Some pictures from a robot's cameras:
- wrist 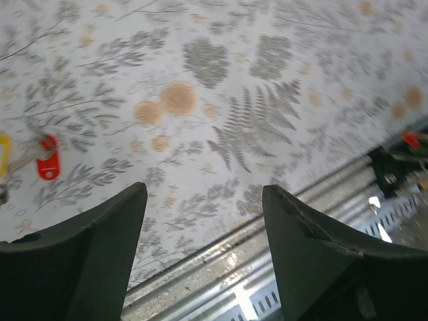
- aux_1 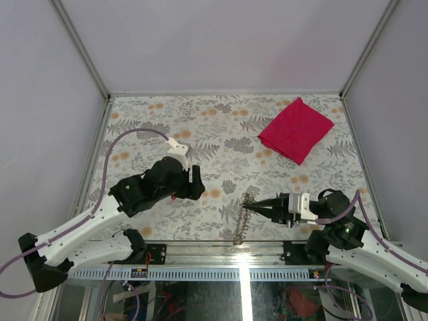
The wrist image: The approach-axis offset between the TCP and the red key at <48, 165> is 9.8 centimeters.
